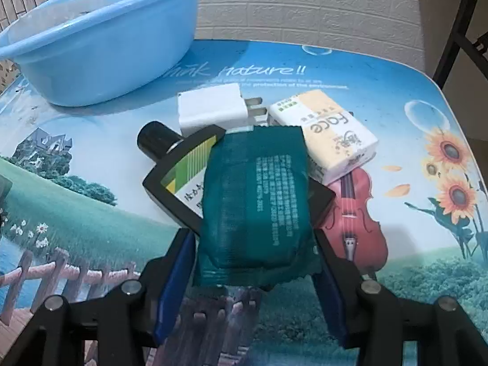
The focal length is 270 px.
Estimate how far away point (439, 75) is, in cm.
57.6
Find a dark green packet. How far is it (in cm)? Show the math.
Pixel: (258, 201)
Edges: (200, 205), (308, 208)
Apparent span = sqrt((308 - 200)**2 + (208 - 205)**2) = 108 px
Physical span ~ 4.7 cm
Distance from the camera = focal length * physical span / apparent span = 270 * 4.7 / 108 = 11.8 cm
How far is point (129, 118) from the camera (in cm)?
20.8
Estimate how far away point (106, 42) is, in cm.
16.4
